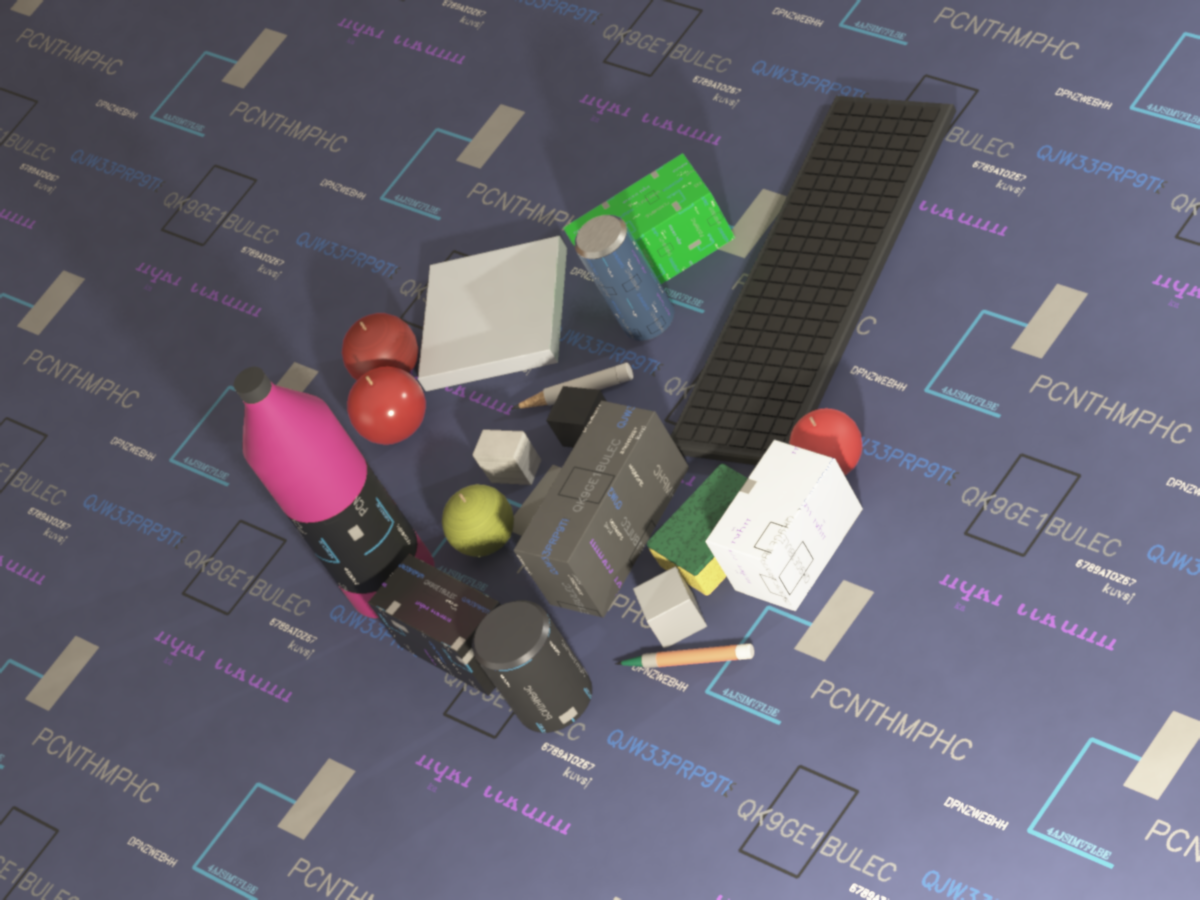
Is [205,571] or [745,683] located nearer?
[745,683]

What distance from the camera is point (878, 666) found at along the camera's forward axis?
3.44m

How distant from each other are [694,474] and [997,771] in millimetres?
484

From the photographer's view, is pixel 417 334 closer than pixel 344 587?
No

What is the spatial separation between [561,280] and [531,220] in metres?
0.11

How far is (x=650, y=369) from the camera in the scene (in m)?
3.76

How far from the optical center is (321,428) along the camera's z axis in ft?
11.60

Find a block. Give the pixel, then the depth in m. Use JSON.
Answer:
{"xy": [507, 457], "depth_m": 3.704}

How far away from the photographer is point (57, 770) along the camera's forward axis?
3.74 meters

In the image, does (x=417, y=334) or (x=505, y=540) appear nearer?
(x=505, y=540)

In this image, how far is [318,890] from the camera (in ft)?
11.58

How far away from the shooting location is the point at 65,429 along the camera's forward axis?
158.52 inches

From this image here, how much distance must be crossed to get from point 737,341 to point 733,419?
95 mm

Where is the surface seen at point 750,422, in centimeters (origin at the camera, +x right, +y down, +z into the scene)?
(13.9, -2.5, 365.1)

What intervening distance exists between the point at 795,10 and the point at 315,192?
53.5 cm

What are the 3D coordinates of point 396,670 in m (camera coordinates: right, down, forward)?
(-0.188, 0.204, 3.654)

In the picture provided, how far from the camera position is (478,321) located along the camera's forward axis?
386.3 centimetres

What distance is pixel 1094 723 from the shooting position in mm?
3319

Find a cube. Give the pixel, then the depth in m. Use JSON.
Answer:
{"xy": [573, 413], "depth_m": 3.709}
